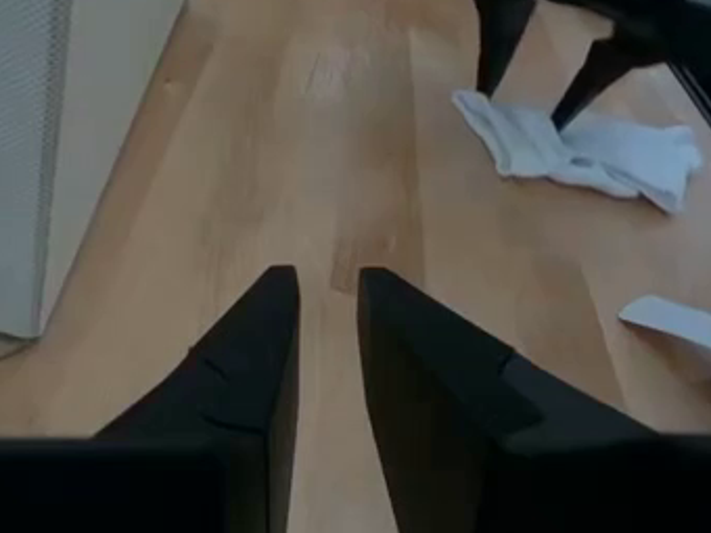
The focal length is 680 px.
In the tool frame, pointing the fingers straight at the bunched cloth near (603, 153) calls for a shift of 0.196 m to the right and 0.068 m down.
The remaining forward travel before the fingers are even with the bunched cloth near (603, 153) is 0.303 m.
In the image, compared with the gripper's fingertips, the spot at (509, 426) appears lower.
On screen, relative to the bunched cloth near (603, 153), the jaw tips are lower.
